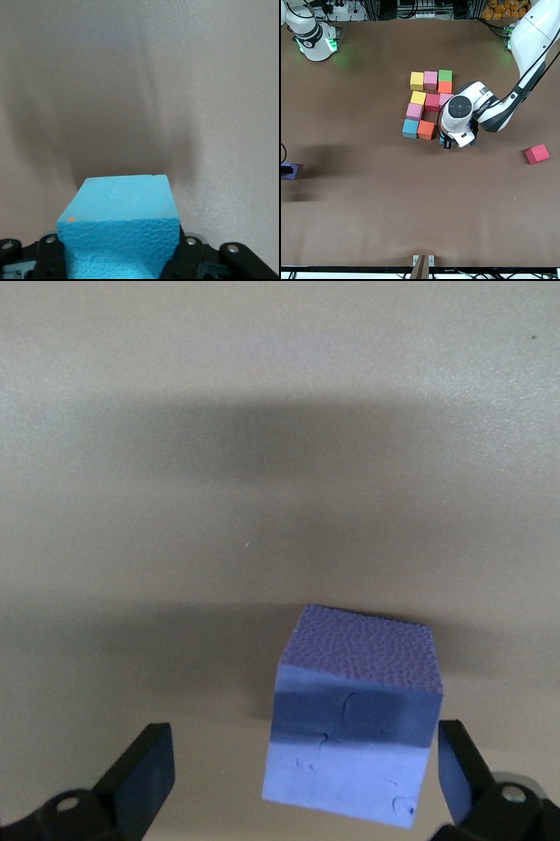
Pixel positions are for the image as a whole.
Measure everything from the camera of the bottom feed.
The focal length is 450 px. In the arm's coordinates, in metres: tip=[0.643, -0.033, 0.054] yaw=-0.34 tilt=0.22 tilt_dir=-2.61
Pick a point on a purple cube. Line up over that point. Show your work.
Purple cube: at (356, 715)
Spot straight below the gripper: (308, 721)
Error right in the image ≈ 0.018 m
Error up in the image ≈ 0.004 m
Image right, in the arm's axes = (cos(yaw), sin(yaw)) = (cos(-0.34), sin(-0.34)) = (0.943, -0.333)
Image up, in the arm's axes = (-sin(yaw), cos(yaw)) = (0.333, 0.943)
Move = error right × image right + error up × image up = 0.018 × (0.943, -0.333) + 0.004 × (0.333, 0.943) = (0.018, -0.002) m
Target = tip + move = (0.643, -0.033) + (0.018, -0.002) = (0.661, -0.035) m
Length of the move = √(0.018² + (-0.002)²) = 0.018 m
Lined up already (within 0.02 m)? 0.018 < 0.02, so yes
